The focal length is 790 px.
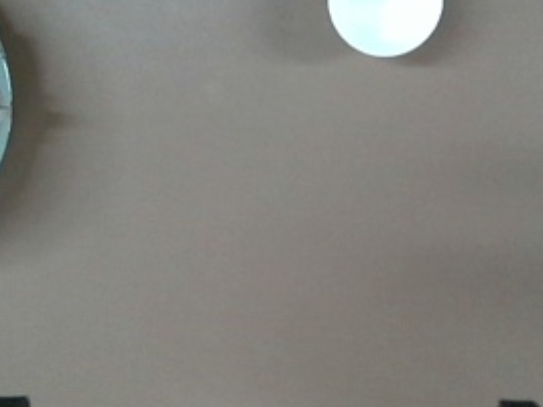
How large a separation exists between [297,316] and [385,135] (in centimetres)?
16.4

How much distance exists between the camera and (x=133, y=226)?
65.0 centimetres

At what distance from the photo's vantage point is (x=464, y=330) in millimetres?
645

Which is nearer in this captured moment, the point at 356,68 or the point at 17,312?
the point at 356,68

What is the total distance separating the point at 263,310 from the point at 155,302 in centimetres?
8.9

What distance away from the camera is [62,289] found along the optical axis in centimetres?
66.5

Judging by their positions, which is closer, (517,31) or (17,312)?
(517,31)

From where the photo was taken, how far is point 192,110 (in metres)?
0.628

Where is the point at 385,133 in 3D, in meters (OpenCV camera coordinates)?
(0.091, -0.056, 0.620)

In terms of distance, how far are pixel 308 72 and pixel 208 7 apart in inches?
3.67

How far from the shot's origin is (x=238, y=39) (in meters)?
0.615

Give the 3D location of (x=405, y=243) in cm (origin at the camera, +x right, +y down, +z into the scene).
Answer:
(10.9, 3.1, 63.5)

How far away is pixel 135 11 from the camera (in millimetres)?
617

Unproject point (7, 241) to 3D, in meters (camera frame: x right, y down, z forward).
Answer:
(-0.216, 0.030, 0.660)

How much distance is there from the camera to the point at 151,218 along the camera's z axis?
25.49 inches

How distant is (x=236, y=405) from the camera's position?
672mm

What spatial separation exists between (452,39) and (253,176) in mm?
191

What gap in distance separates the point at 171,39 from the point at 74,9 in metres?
0.081

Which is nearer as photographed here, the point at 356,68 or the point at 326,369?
the point at 356,68

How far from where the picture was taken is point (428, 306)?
2.111ft

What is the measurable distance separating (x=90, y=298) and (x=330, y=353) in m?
0.202
